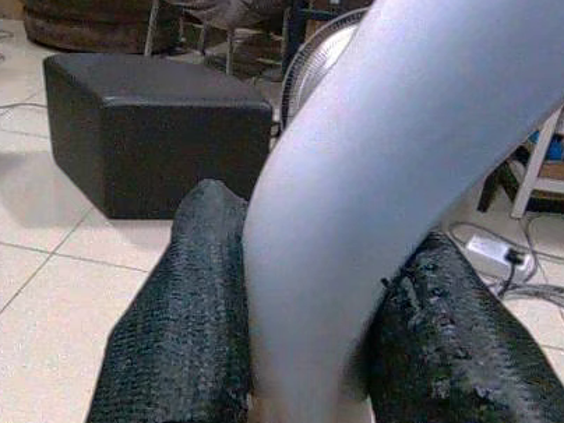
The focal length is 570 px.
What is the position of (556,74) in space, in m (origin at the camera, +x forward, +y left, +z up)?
(0.061, -0.029, 0.015)

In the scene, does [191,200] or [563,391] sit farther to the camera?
[191,200]

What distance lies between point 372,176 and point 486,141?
0.013 m

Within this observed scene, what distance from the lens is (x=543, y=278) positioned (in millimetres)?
1232

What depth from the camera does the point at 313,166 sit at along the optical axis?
0.068m

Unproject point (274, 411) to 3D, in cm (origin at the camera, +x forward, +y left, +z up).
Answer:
(8.2, 0.1, -2.8)

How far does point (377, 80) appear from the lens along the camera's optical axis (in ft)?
0.212

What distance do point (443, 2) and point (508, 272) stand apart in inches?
48.51

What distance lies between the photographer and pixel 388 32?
6.5 cm

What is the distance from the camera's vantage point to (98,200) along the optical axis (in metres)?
1.245

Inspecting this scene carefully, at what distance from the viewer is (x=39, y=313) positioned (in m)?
0.976

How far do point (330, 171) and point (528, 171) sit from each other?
4.691 feet

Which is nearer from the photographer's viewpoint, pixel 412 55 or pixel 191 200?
pixel 412 55

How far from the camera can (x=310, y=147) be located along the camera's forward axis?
69 mm

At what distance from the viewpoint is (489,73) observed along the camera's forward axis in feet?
0.200

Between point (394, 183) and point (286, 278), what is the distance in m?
0.018

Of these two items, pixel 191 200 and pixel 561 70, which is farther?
pixel 191 200

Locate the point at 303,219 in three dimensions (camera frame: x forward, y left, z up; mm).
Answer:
(69, -3, -1)

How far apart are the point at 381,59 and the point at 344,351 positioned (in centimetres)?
3.7

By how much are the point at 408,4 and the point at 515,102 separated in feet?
0.053

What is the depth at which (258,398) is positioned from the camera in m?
0.082
